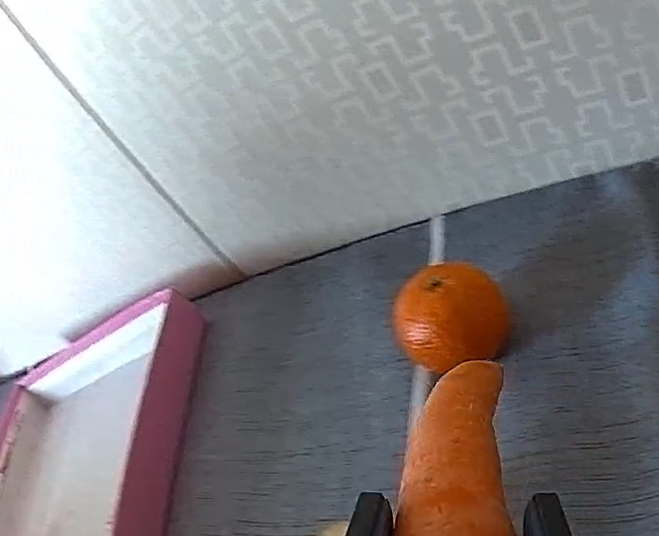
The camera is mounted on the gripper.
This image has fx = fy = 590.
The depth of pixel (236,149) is 0.270 meters.
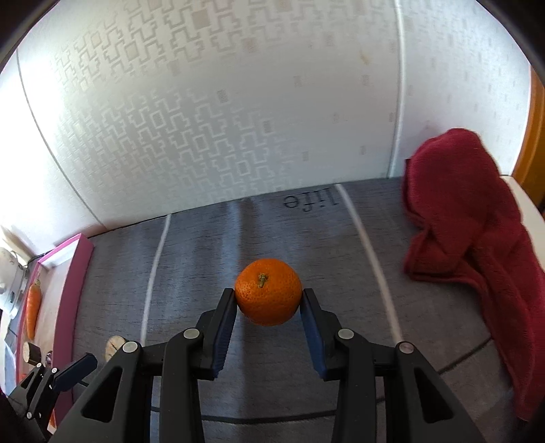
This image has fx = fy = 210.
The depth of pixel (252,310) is 0.104 meters.
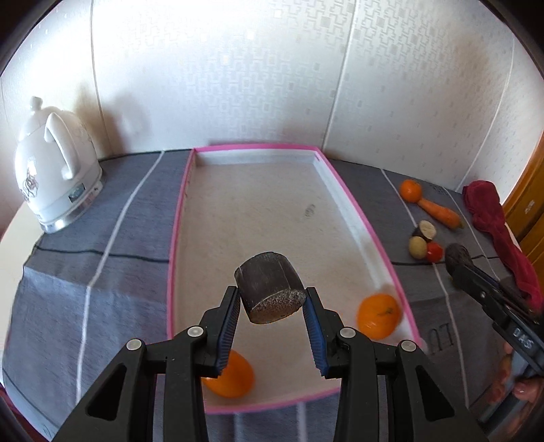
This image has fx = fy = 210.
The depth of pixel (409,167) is 0.334 meters.
